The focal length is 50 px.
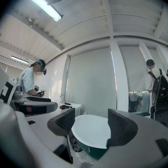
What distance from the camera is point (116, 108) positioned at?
2.964 ft

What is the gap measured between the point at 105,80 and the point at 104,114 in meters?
0.814

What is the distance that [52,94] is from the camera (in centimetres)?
172.9

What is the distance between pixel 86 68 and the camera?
4.677ft

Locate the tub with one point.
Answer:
(92, 131)

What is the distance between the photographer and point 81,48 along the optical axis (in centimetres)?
152.1

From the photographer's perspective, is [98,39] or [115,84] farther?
[98,39]

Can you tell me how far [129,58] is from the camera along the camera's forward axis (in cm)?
90.6

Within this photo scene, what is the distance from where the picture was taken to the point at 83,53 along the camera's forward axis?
162.2 cm

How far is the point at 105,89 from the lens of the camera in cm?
108.9

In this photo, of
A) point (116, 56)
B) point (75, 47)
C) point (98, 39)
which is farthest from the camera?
point (75, 47)

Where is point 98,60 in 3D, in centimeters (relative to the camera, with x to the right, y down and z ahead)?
(41.5, -69.2, 130.4)

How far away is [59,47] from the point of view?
62.40 inches

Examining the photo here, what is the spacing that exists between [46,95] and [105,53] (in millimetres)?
2832

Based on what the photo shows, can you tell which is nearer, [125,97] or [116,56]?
[125,97]

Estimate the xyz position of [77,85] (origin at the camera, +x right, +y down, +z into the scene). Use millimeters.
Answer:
(-199, 53, 1463)

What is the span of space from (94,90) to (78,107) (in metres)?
0.557

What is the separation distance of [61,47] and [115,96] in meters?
2.468
